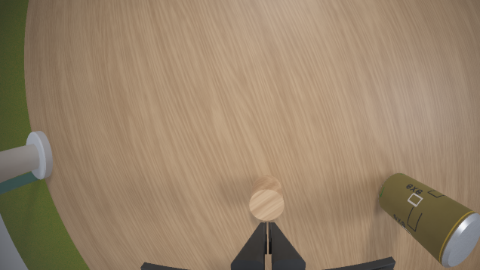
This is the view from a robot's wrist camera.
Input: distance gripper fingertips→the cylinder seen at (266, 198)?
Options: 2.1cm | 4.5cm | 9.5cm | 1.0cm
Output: 4.5cm
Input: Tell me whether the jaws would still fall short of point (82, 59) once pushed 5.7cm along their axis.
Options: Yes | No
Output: Yes
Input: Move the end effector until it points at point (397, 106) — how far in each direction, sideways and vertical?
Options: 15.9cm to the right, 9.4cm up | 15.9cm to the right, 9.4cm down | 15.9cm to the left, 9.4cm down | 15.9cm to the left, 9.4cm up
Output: 15.9cm to the right, 9.4cm up
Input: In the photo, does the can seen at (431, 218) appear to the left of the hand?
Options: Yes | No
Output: No
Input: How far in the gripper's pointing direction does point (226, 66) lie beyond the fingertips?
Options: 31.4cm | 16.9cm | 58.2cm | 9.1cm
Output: 9.1cm
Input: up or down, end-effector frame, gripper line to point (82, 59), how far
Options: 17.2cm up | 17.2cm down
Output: 17.2cm up
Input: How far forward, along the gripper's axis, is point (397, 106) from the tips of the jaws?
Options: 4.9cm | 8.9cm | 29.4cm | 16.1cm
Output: 8.9cm
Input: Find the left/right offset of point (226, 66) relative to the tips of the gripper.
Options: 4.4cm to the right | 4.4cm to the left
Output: 4.4cm to the left
